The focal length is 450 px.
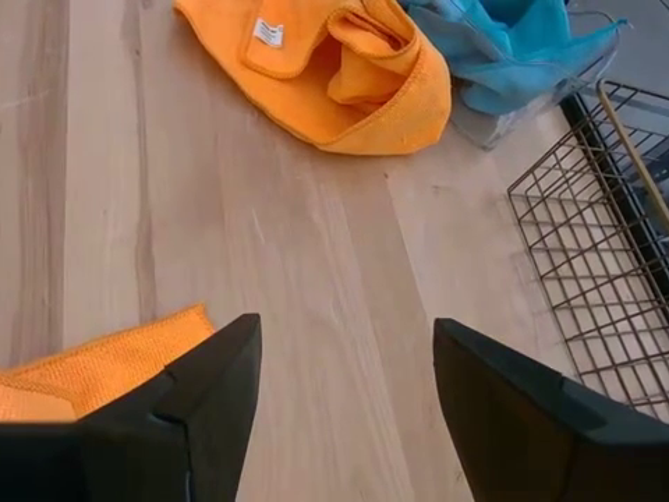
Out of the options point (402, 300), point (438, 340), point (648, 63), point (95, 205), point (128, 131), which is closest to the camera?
point (438, 340)

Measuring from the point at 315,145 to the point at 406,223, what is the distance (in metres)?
0.09

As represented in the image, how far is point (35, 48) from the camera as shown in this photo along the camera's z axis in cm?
28.1

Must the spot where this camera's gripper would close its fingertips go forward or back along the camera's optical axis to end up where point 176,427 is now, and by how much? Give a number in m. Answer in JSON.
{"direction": "back", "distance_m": 0.054}

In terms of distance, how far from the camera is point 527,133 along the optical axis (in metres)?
0.50

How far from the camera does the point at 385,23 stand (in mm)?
316

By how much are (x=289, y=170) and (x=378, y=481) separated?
0.698 ft

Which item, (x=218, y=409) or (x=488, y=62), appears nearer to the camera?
(x=218, y=409)

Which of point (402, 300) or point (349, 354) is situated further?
point (402, 300)

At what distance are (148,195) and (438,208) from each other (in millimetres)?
232

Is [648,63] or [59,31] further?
[648,63]

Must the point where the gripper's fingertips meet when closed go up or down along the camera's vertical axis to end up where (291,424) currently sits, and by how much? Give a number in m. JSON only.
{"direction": "down", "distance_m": 0.079}

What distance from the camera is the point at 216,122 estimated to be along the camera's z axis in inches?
12.65

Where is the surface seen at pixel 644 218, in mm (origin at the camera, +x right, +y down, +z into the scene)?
(332, -35, 500)

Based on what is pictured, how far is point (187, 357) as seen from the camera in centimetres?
7.8

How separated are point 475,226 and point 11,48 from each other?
1.200 ft

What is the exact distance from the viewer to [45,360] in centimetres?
20.9

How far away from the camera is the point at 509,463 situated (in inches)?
2.95

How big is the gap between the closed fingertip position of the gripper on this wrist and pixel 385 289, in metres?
0.22

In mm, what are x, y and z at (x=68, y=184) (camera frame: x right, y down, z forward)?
(-154, -38, 254)

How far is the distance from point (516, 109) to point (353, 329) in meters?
0.31

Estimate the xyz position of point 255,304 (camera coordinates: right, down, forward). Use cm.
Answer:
(-4.8, 3.3, 27.5)

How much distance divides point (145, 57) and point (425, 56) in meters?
0.20

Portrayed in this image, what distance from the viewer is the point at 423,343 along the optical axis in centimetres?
31.9

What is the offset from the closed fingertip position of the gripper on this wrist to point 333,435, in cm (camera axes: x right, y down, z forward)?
(-0.5, 8.8, 15.2)

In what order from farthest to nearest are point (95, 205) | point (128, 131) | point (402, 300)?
point (402, 300)
point (128, 131)
point (95, 205)

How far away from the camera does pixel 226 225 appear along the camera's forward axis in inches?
11.39
